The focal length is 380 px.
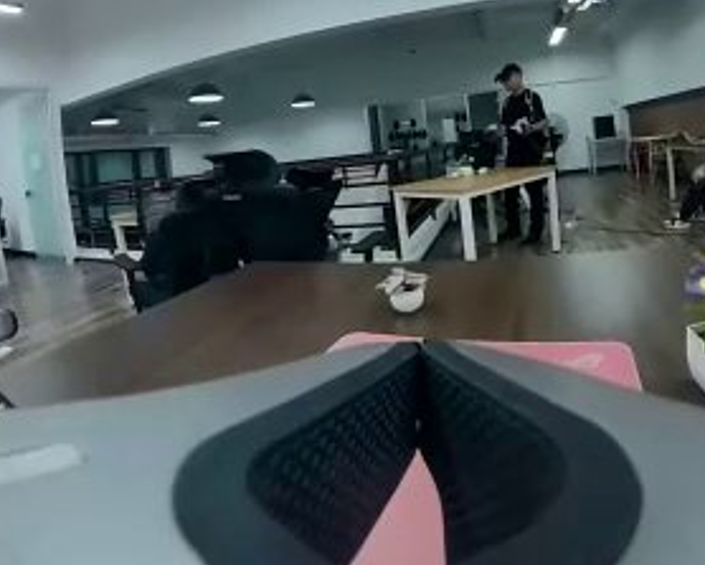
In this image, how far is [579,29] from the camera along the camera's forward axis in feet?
11.75

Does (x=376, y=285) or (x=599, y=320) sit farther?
(x=376, y=285)

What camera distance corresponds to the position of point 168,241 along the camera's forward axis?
1593 millimetres

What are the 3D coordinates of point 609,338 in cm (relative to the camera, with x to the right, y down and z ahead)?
(36.0, 10.3, 49.2)

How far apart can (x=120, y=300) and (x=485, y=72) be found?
15.955ft

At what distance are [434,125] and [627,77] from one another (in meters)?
2.76

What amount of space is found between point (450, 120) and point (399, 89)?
0.82m

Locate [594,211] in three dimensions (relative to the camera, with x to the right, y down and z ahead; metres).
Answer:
(2.733, -0.661, 3.744)

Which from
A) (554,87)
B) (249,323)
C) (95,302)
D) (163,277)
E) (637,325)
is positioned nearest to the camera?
(637,325)

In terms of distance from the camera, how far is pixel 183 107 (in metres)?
4.61

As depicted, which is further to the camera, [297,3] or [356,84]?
[356,84]

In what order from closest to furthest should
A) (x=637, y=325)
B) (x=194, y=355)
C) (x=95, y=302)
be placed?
(x=637, y=325), (x=194, y=355), (x=95, y=302)

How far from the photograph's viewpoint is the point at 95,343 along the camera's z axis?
76.0cm

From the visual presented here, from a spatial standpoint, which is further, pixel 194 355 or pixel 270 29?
pixel 270 29

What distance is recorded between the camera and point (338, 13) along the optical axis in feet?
8.34

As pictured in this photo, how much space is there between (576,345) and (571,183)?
4938mm

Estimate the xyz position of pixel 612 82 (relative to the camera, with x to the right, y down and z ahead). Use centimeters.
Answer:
(338.5, -241.9, 370.2)

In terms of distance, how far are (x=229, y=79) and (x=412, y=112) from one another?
2603 millimetres

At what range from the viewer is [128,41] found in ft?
11.24

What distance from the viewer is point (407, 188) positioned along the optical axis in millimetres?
2691

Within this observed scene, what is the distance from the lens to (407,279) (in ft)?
2.29

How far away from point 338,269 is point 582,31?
5.00 m

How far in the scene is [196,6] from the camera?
9.735ft
